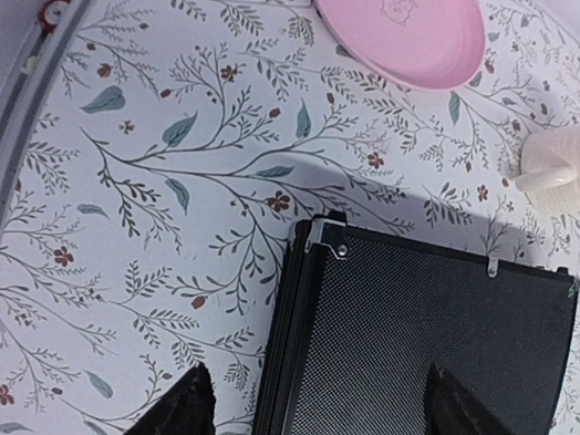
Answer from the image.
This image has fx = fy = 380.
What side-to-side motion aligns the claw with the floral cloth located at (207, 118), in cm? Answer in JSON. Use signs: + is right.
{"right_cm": -8.3}

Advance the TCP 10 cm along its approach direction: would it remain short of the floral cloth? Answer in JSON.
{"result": true}

